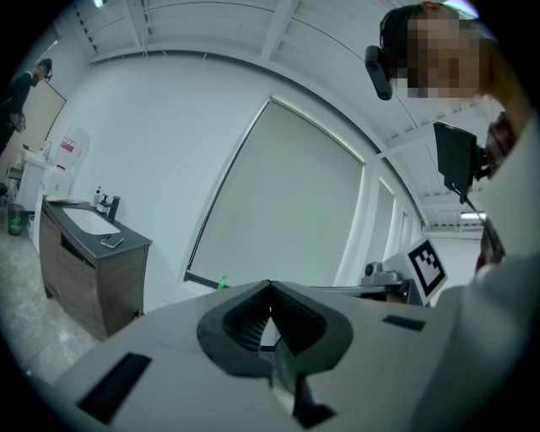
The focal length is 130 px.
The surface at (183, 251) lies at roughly 82cm from the camera.
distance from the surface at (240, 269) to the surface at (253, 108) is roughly 152cm
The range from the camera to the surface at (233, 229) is 110cm.
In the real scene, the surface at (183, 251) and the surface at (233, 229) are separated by 44cm, point to point.
